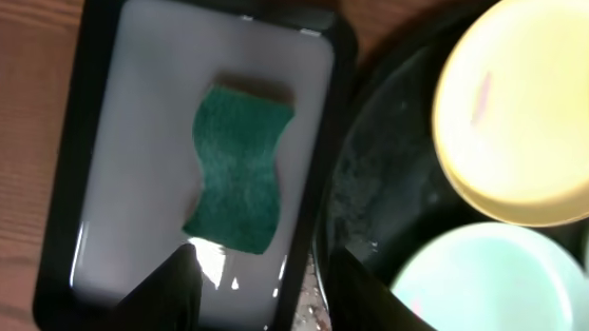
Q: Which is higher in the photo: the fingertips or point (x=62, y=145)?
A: In the photo, point (x=62, y=145) appears higher than the fingertips.
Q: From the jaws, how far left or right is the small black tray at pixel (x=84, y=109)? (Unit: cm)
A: Looks like 12.9 centimetres left.
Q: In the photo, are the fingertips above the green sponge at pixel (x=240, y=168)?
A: No.
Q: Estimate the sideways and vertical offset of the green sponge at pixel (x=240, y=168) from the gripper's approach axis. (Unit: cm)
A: Move 1.6 centimetres left and 5.4 centimetres down.
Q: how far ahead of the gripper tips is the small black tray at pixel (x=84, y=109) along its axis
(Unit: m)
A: It's 0.161 metres.
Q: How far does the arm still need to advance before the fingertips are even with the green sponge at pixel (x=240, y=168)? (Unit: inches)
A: 5.7 inches forward.
